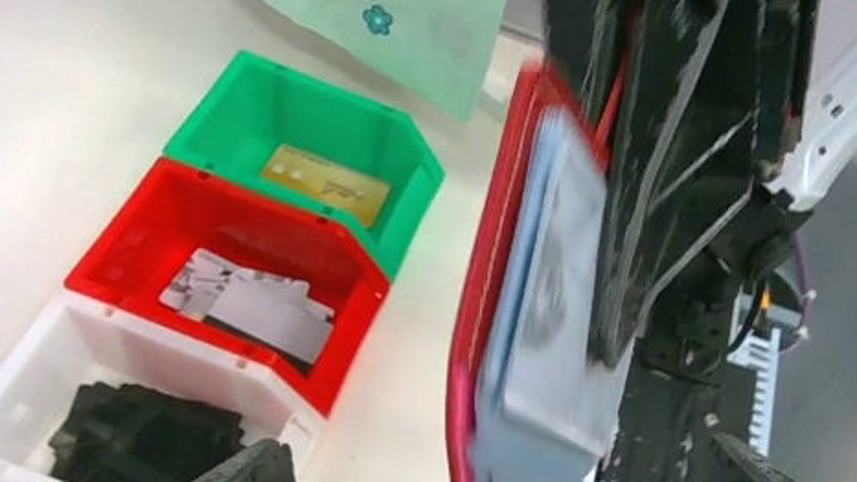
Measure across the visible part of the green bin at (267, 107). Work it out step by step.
True span: about 18.1 cm
Edges: (209, 92), (423, 210)
Span in the image = sqrt((423 - 209)^2 + (210 - 92)^2) = 244 px
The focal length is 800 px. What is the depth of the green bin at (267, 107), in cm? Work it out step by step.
Depth = focal length * true span / span in the image = 800 * 18.1 / 244 = 59.3 cm
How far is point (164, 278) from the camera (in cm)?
59.0
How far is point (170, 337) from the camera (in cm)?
49.6
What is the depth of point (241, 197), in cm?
55.6
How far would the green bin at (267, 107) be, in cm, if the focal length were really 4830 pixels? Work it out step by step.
Depth = focal length * true span / span in the image = 4830 * 18.1 / 244 = 358.3 cm
